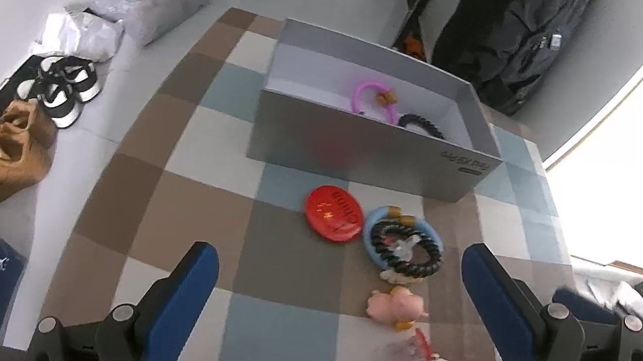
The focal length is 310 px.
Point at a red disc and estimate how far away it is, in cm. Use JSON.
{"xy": [334, 214], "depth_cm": 20.0}
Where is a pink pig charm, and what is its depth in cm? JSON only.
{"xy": [399, 307], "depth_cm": 16.1}
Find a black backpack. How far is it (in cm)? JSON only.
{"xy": [505, 32], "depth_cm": 44.8}
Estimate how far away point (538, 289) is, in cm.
22.7
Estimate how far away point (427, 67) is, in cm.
25.6
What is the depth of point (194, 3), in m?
0.904
